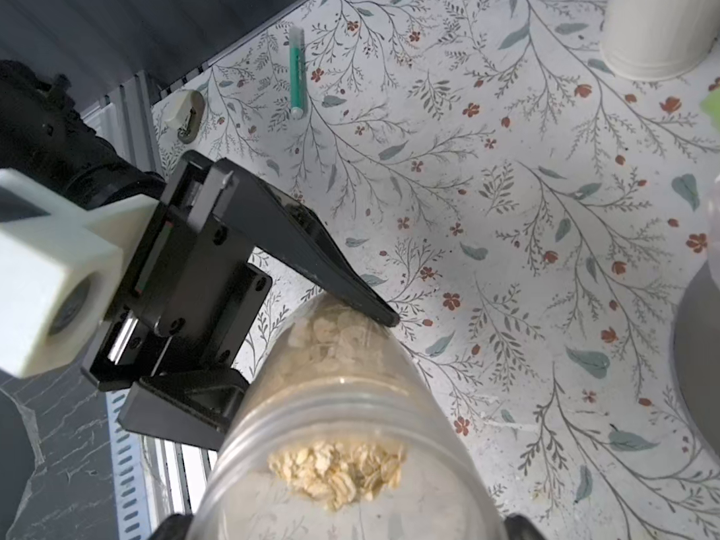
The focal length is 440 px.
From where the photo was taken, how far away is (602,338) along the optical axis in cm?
36.4

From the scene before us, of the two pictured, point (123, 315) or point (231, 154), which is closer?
point (123, 315)

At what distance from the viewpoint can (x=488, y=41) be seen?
504 millimetres

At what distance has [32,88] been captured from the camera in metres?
0.19

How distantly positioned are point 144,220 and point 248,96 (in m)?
0.47

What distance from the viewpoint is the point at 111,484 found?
1.517 feet

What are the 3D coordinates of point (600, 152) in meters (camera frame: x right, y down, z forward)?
(0.221, -0.100, 0.418)

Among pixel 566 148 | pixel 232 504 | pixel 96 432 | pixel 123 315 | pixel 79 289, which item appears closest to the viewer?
pixel 232 504

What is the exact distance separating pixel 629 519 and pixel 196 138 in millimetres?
609

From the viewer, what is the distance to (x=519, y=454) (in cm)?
35.4

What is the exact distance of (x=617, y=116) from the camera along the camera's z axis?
425 mm

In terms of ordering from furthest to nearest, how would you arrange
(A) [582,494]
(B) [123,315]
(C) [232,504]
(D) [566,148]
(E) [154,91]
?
1. (E) [154,91]
2. (D) [566,148]
3. (A) [582,494]
4. (B) [123,315]
5. (C) [232,504]

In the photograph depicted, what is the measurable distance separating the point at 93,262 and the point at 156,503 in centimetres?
41.8

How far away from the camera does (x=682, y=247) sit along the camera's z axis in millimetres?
367

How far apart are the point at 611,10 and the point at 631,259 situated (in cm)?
20.4

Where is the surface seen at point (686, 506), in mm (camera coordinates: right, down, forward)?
(228, 155, 309)

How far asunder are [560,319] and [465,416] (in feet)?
0.37

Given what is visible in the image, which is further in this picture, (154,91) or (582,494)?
(154,91)

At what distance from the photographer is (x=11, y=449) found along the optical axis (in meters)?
0.52

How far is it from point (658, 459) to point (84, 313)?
0.38 m

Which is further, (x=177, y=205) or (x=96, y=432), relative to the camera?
(x=96, y=432)

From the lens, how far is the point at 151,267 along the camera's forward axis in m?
0.18

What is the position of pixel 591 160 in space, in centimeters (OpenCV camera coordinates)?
(21.3, -9.4, 41.8)
